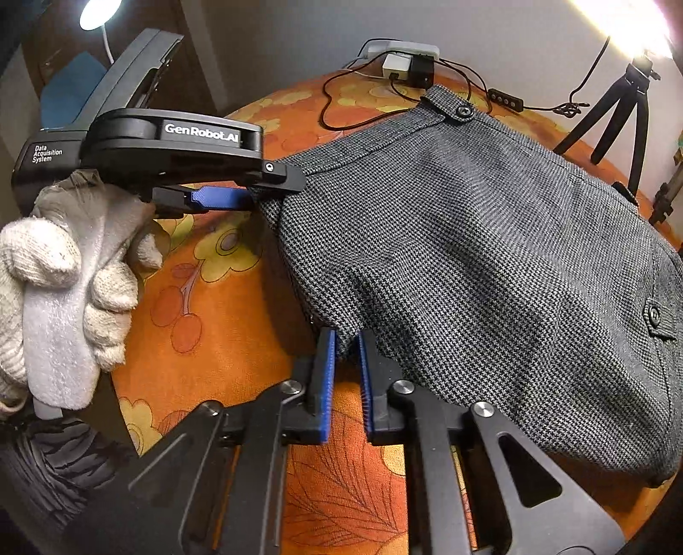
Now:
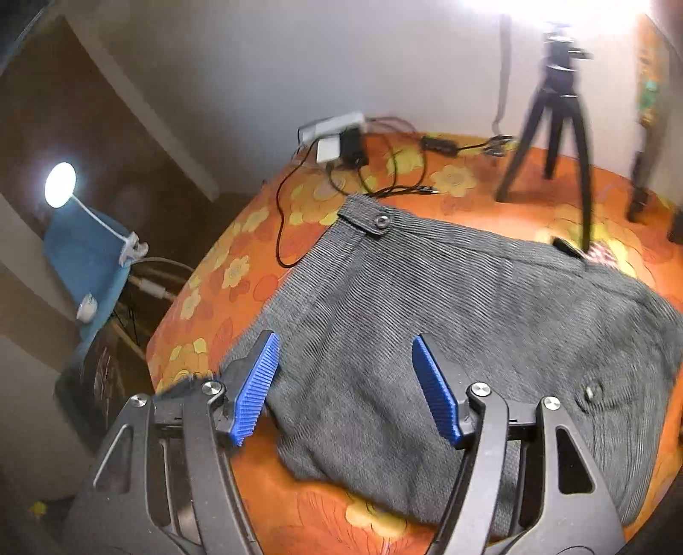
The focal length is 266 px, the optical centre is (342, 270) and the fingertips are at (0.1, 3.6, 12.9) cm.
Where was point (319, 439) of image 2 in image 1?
[388, 288]
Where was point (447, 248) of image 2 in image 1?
[528, 151]
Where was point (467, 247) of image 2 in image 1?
[546, 157]
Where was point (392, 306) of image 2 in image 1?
[474, 178]
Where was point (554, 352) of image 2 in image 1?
[624, 267]
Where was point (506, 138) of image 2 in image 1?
[580, 104]
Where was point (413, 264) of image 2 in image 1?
[495, 152]
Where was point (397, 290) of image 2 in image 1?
[478, 167]
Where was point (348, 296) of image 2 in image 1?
[422, 158]
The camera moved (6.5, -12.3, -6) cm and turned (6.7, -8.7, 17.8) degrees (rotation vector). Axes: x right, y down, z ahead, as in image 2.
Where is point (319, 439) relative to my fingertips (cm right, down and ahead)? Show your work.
Match in image 1: (388, 288)
Lens distortion: too large to triangulate
Estimated depth: about 17.9 cm
Right of the camera: about -1.8 cm
Down from the camera: about 13.4 cm
From the fingertips = (right, down, depth) - fingertips = (-1.8, 13.4, 17.9) - (0.1, 3.6, 12.9) = (-1.9, 9.8, 5.0) cm
If I closed now, would that point be between the fingertips? no
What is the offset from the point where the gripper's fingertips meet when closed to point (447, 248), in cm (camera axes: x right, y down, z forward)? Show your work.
Match in image 1: (528, 151)
Lens distortion: too large to triangulate
Estimated depth: about 24.0 cm
Right of the camera: about 10.1 cm
Down from the camera: about -2.1 cm
From the fingertips = (right, down, depth) - fingertips = (10.1, -2.1, 24.0) - (0.1, 3.6, 12.9) = (10.0, -5.7, 11.1) cm
If I closed now, would that point be between the fingertips? no
